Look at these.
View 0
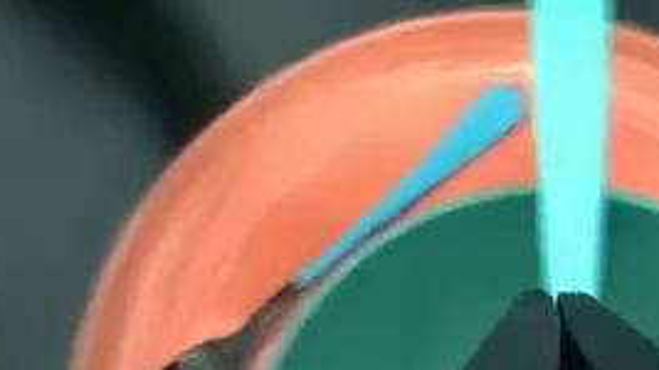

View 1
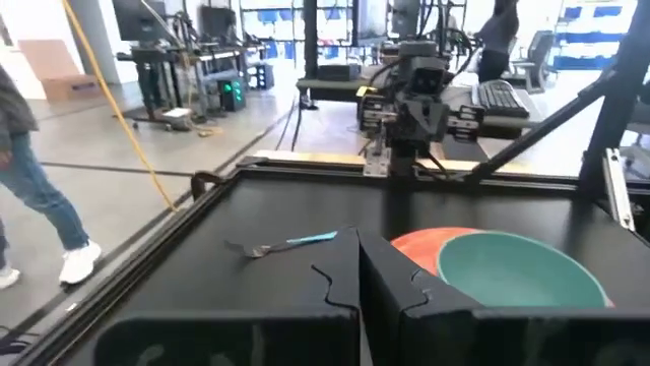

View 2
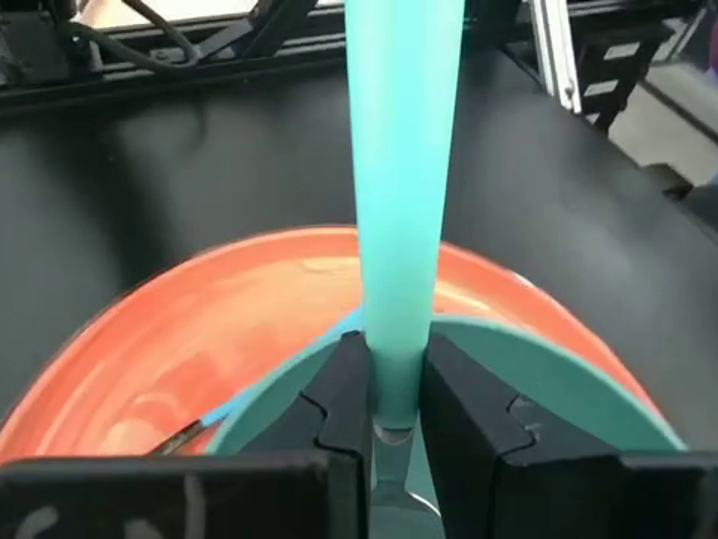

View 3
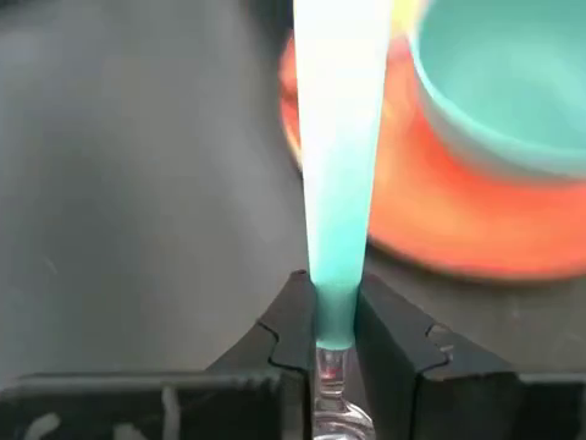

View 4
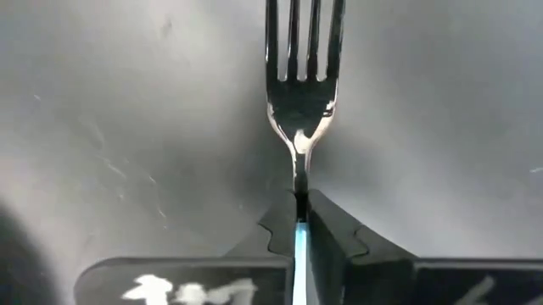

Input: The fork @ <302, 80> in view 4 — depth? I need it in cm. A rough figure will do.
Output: Along the camera's viewing axis, the fork @ <302, 80> in view 4 is 11 centimetres out.
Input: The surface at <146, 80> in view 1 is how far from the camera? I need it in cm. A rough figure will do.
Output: Seen from the camera, the surface at <146, 80> in view 1 lies at a depth of 397 centimetres.
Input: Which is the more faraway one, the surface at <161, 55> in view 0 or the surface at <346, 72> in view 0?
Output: For the surface at <161, 55> in view 0 versus the surface at <346, 72> in view 0, the deeper object is the surface at <161, 55> in view 0.
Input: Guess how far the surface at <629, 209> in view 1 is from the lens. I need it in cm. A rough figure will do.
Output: The distance between the lens and the surface at <629, 209> in view 1 is 55 centimetres.
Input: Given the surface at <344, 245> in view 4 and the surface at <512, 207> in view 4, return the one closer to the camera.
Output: Looking at the surface at <344, 245> in view 4 and the surface at <512, 207> in view 4, what sits nearer the lens is the surface at <344, 245> in view 4.
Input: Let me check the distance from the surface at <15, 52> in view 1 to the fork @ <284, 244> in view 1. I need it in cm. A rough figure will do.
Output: Measured in 3D, the distance from the surface at <15, 52> in view 1 to the fork @ <284, 244> in view 1 is 603 centimetres.
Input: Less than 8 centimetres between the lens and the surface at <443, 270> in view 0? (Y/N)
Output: N
